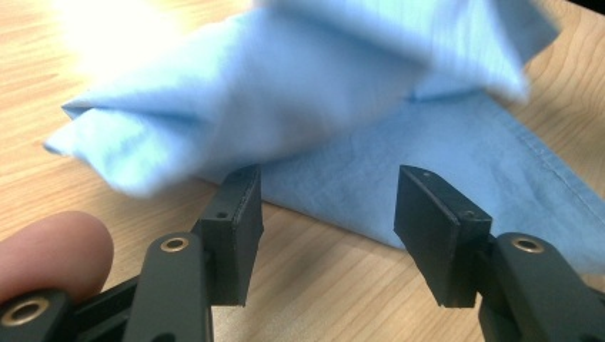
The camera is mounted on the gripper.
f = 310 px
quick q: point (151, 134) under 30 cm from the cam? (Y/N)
Y
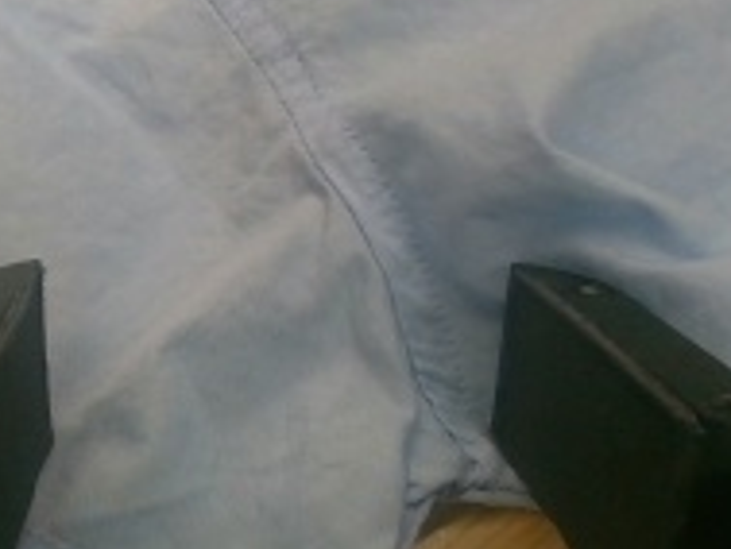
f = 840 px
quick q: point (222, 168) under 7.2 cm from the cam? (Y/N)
N
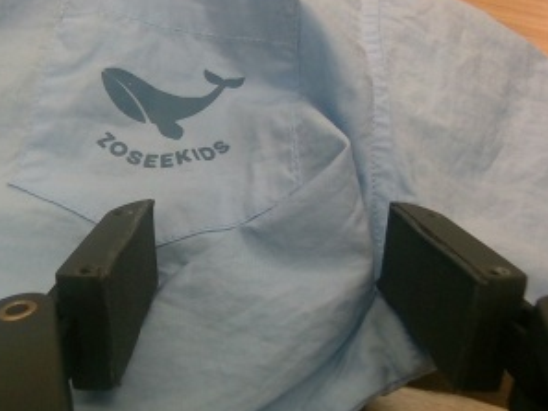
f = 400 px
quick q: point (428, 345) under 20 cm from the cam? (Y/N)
Y
